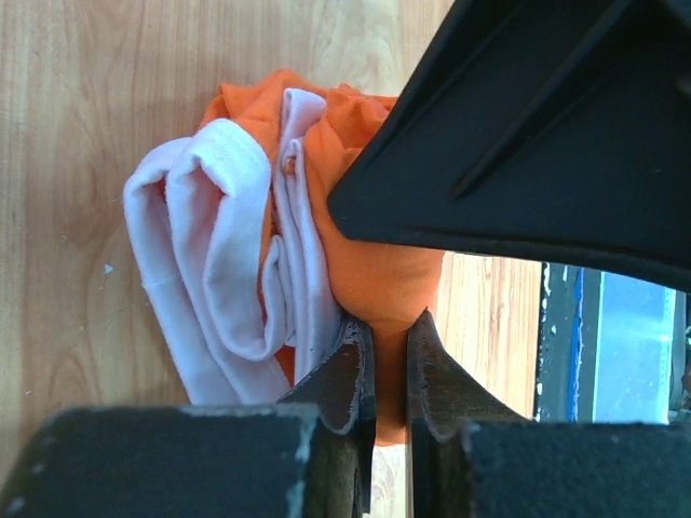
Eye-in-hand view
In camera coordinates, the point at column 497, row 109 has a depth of 0.086 m.
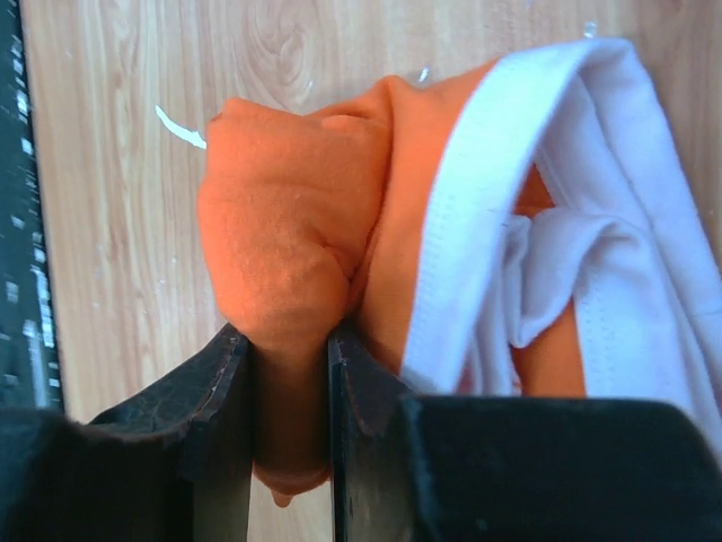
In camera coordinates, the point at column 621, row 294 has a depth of 0.104 m.
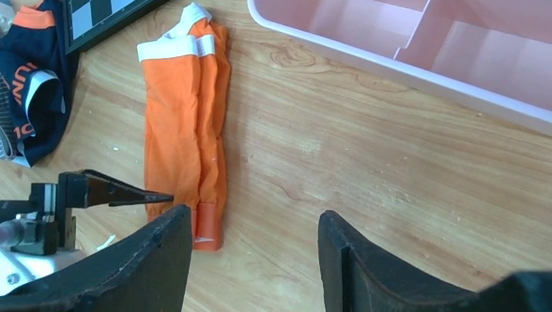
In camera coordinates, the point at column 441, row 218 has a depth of 0.283 m.
